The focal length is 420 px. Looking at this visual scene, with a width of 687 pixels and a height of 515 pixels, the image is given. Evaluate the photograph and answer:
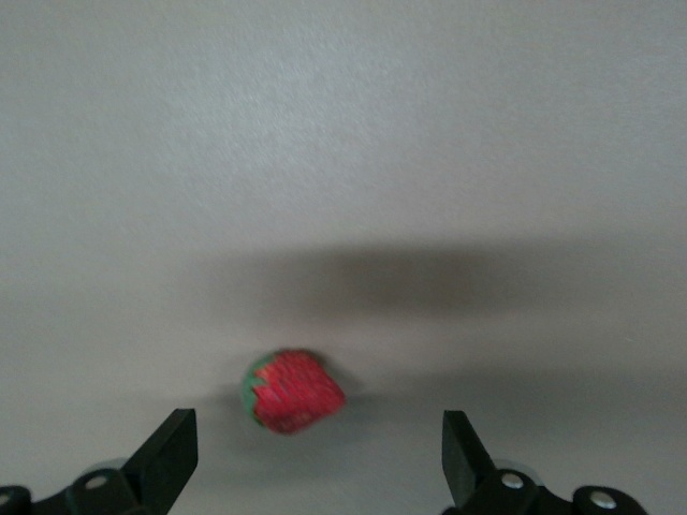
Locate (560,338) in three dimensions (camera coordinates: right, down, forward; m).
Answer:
(0.088, 0.031, 0.169)

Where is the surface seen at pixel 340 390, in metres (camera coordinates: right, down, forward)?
(-0.002, 0.052, 0.170)

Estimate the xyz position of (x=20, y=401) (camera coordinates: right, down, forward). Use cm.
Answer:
(-14.3, 6.1, 18.0)

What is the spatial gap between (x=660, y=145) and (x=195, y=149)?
179 mm

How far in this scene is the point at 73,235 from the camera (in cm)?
16.9

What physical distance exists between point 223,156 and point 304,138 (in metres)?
0.032

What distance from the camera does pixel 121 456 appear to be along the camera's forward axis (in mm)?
183

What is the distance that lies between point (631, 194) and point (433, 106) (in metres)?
0.085

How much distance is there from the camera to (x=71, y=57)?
0.159 metres

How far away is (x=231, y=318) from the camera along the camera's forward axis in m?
0.172

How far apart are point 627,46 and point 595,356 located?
12.0cm

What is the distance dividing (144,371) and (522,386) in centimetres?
16.0

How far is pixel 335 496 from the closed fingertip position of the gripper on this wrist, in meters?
0.045

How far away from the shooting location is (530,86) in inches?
6.13

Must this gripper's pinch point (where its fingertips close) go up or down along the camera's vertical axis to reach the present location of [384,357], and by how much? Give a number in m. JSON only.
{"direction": "up", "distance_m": 0.023}

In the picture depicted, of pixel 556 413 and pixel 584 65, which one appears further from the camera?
pixel 556 413

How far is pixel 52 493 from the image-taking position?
7.31 inches

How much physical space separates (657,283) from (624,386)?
0.045 metres

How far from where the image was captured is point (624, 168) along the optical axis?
0.159 m

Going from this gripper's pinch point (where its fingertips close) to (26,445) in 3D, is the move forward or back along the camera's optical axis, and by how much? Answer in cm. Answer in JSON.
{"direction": "forward", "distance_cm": 1.9}

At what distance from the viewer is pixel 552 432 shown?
0.576 feet

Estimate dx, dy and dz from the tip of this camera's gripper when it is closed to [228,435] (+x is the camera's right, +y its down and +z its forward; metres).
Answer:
(-0.041, 0.013, 0.016)

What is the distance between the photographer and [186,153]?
0.163 meters
